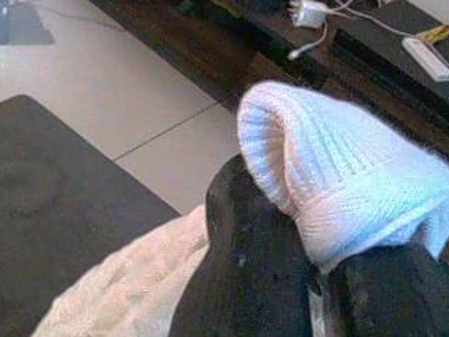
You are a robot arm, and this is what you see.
Compute the real length of the white fabric located at x=361, y=189. Around 3.4 cm long.
